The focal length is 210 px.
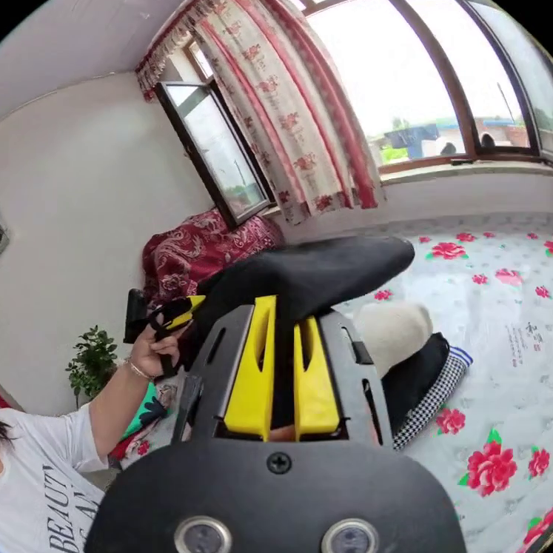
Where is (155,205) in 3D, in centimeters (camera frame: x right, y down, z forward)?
(-98.9, -61.2, 151.5)

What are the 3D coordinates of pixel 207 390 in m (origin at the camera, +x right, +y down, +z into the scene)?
(-0.025, 0.040, 0.064)

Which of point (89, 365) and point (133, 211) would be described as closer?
point (89, 365)

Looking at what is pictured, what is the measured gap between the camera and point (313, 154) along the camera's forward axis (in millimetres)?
1303

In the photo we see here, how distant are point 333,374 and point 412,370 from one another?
38.1 cm

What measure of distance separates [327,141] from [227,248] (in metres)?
1.040

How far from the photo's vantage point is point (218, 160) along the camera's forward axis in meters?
1.622

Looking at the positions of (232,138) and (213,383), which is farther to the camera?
(232,138)

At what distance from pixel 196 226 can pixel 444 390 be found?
1.638 meters

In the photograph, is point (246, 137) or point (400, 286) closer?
point (400, 286)

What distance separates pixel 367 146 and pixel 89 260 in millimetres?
2031

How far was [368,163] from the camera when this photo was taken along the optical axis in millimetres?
1200

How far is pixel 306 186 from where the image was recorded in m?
1.450

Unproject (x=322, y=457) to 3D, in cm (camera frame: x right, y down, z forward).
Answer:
(1.2, 4.6, 3.9)

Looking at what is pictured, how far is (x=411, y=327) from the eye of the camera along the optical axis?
0.322 m

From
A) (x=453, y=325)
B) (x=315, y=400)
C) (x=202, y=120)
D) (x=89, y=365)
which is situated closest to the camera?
(x=315, y=400)

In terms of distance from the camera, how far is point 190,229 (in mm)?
1444

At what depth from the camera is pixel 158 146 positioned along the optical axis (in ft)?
4.969

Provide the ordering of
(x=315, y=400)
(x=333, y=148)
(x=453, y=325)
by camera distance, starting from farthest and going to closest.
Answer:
(x=333, y=148)
(x=453, y=325)
(x=315, y=400)

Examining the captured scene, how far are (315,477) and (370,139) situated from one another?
6.125 ft

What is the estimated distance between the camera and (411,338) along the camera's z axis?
314 mm

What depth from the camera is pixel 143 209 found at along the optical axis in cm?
144.3

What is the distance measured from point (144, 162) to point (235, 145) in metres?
0.817
